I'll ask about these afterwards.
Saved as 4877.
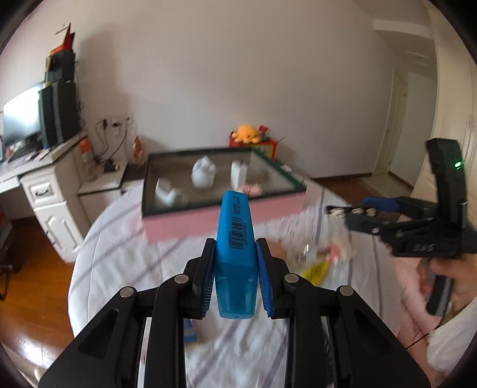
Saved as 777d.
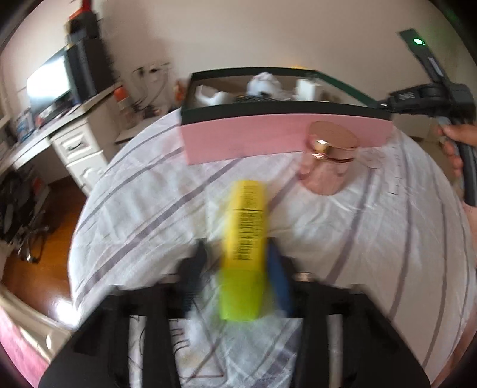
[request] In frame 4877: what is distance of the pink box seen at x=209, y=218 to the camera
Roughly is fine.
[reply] Roughly 10 inches.
